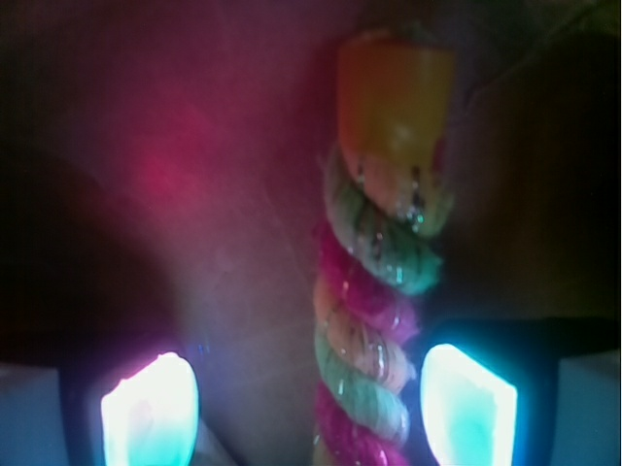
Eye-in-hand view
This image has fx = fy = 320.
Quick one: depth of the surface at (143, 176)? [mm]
74 millimeters.

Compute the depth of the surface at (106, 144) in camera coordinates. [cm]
Estimated at 7.2 centimeters.

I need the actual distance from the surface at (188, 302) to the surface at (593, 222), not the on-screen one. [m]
It's about 0.104 meters.

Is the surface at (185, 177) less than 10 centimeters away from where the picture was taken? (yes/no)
yes

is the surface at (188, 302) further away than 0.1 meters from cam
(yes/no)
no

